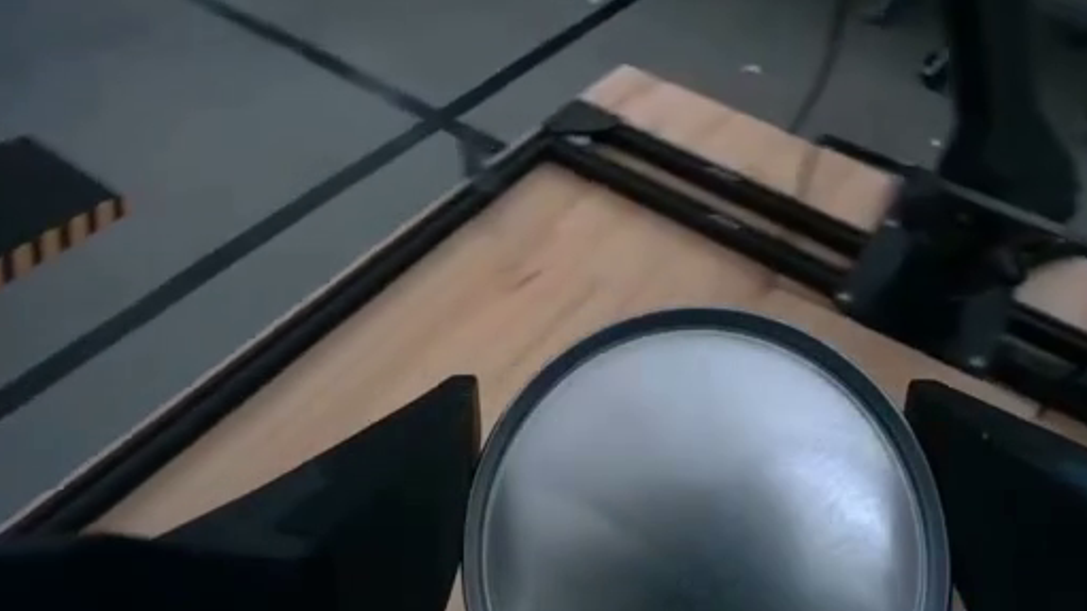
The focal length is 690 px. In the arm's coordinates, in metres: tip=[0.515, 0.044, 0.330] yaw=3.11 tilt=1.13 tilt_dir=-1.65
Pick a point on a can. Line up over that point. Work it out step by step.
Can: at (703, 497)
Spot straight below the gripper: (711, 421)
Offset right in the image ≈ -0.002 m
Offset up in the image ≈ -0.014 m
Image right, in the arm's axes = (cos(yaw), sin(yaw)) = (cos(3.11), sin(3.11)) = (-1.000, 0.032)
Image up, in the arm's axes = (-sin(yaw), cos(yaw)) = (-0.032, -1.000)
Move = offset right × image right + offset up × image up = -0.002 × (-1.000, 0.032) + (-0.014) × (-0.032, -1.000) = (0.002, 0.014) m
Target = tip + move = (0.515, 0.044) + (0.002, 0.014) = (0.517, 0.058) m
Distance to move = √(0.002² + 0.014²) = 0.014 m
Lined up already (within 0.02 m)? 0.014 < 0.02, so yes
